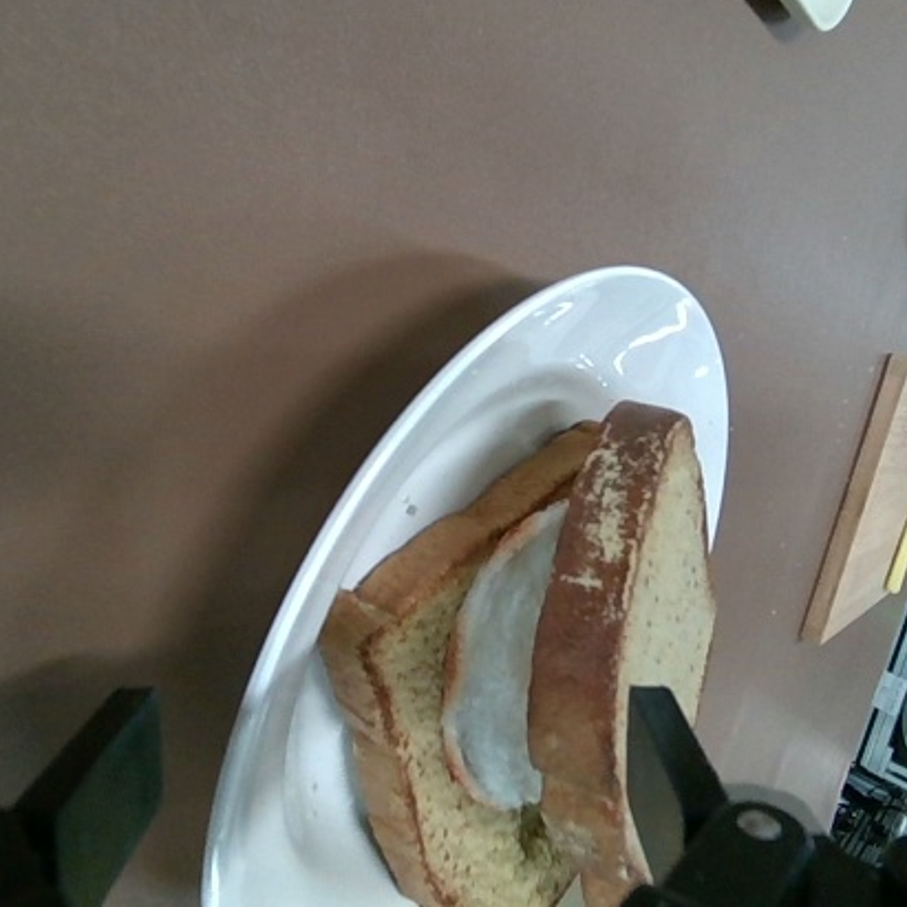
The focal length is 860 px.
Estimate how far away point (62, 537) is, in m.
0.150
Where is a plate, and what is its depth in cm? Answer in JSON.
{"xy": [610, 334], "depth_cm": 23.2}
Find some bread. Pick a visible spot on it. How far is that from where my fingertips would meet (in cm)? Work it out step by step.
Where the fingertips would meet: at (394, 710), depth ≈ 16.4 cm
Bread: at (630, 607), depth ≈ 18.0 cm
Ahead = object depth - fingertip depth = 18.0 - 16.4 = 1.6 cm
Right of the fingertips ≈ 4.9 cm
Down from the fingertips ≈ -1.6 cm
Distance = sqrt(ahead^2 + right^2 + down^2) = sqrt(1.6^2 + 4.9^2 + (-1.6)^2) = 5.4 cm
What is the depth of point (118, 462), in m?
0.155
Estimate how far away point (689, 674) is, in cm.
26.8
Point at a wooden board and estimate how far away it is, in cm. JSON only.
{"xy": [879, 493], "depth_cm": 68.8}
